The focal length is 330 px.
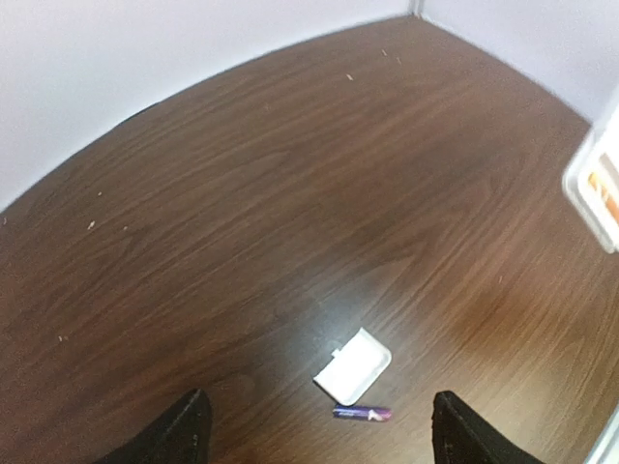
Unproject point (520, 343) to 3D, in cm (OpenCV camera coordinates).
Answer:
(17.4, 8.8, 23.3)

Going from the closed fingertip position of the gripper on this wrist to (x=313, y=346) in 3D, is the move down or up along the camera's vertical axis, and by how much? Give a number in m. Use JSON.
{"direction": "down", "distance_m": 0.031}

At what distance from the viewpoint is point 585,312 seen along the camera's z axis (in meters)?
0.23

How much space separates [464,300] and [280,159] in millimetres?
239

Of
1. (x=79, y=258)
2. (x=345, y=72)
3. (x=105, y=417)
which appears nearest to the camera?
(x=105, y=417)

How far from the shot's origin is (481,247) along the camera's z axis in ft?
0.92

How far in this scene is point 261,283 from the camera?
0.28 m

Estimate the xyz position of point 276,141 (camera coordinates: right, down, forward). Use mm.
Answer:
(-49, -118, 370)

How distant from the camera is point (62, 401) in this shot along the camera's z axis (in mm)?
237

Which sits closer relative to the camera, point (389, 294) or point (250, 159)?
point (389, 294)

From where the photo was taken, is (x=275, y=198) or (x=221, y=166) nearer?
(x=275, y=198)

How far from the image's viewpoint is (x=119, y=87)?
0.41m

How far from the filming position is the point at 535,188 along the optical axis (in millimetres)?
308

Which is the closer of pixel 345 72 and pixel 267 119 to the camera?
pixel 267 119

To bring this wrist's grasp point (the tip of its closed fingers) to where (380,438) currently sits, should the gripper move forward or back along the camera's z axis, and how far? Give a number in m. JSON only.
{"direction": "forward", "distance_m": 0.120}

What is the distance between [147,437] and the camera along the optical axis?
0.06 metres

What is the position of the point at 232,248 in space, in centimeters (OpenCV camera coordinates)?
(-8.1, 0.7, 30.4)

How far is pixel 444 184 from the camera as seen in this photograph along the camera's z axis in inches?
12.57

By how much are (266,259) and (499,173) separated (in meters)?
0.27

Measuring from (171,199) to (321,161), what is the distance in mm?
175

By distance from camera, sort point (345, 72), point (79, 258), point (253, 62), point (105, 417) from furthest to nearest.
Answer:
point (253, 62) → point (345, 72) → point (79, 258) → point (105, 417)

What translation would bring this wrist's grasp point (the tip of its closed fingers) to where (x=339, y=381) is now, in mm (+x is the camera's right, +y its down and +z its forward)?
(16, 54, 141)

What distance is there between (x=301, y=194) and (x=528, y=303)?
0.802 feet

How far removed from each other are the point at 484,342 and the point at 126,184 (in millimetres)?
437

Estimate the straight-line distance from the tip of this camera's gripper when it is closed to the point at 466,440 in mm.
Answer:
46

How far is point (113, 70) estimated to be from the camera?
380 mm

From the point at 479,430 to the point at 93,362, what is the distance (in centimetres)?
33.5
